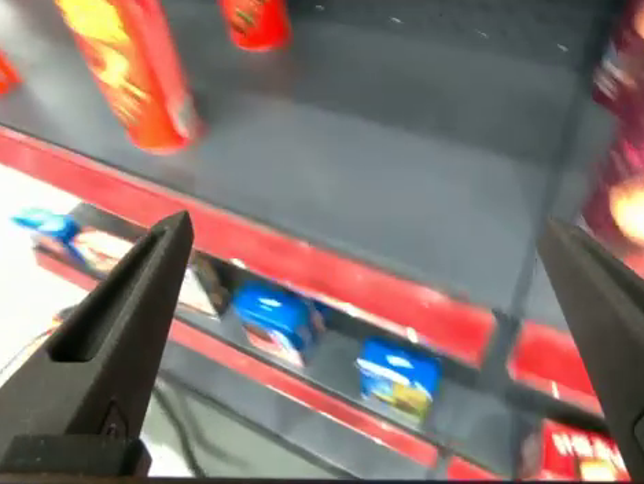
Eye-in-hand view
Of the spot at pixel column 187, row 57 and the spot at pixel column 338, row 142, which one is farther from the camera?
That would be the spot at pixel column 187, row 57.
Which object lies further away from the lens, the spot at pixel column 228, row 15 or the spot at pixel column 387, row 135?
The more distant is the spot at pixel column 228, row 15.
The spot at pixel column 293, row 385 nearer to the lens than the spot at pixel column 232, row 142? True or false?
False.
Tell me the distance between the camera and the spot at pixel column 398, row 66. [cm] A rough figure will do.
Depth: 43 centimeters.
